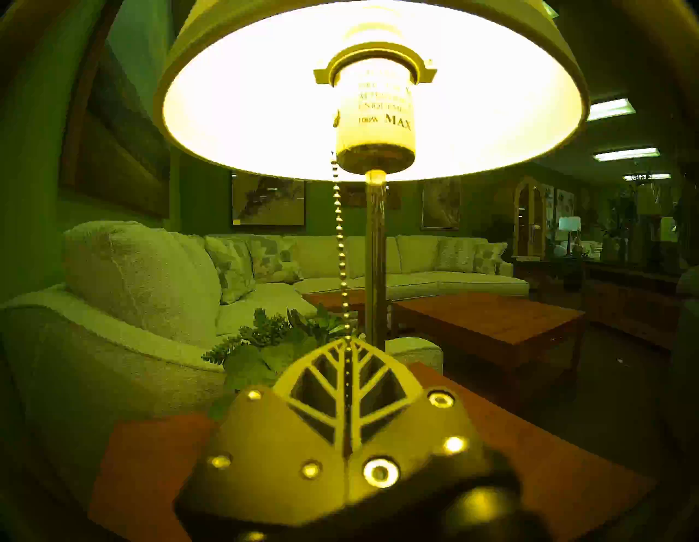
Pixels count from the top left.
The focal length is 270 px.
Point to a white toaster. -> The camera can't see the white toaster from here.
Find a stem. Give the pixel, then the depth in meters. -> (375, 257), 0.15 m
